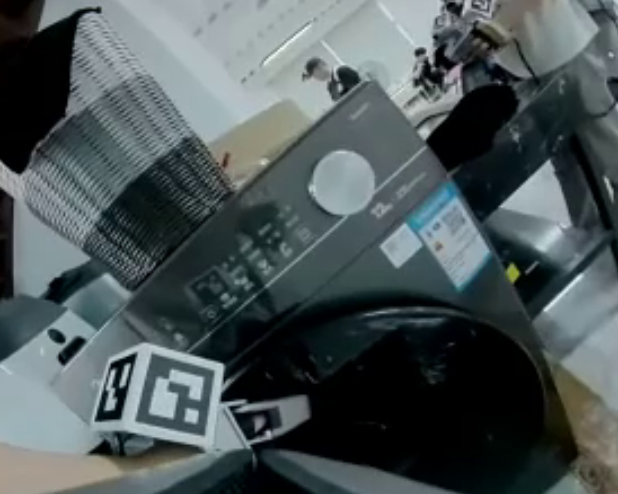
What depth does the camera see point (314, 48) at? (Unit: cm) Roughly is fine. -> Roughly 518cm.
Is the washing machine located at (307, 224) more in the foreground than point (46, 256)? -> Yes.
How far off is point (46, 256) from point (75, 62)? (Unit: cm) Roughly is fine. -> Roughly 156cm.
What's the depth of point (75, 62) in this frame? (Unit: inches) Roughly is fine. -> Roughly 17in.
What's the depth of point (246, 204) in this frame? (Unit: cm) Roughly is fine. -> Roughly 34cm.
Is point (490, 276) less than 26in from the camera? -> Yes.
